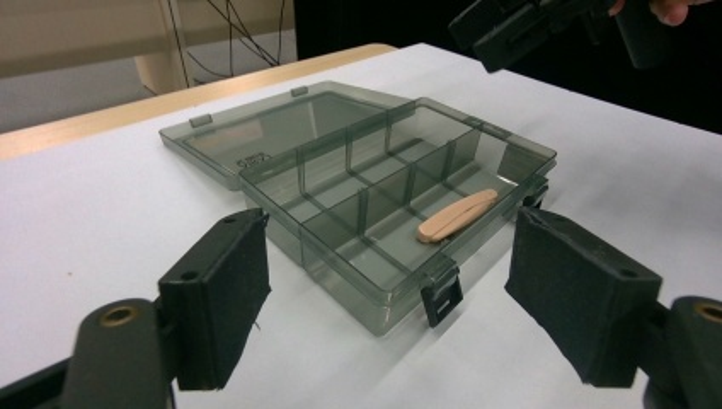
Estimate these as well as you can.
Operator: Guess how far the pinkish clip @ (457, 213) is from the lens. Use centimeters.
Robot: Estimated at 26.6 cm.
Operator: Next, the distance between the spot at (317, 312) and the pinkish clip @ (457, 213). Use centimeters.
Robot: Just about 12.3 cm.
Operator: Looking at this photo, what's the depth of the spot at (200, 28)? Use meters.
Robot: I'd say 1.525 m.
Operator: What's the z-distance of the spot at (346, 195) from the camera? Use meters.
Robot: 0.290 m from the camera.
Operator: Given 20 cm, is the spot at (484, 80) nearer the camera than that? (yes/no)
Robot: No
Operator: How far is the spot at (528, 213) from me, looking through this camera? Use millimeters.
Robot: The depth is 96 mm.
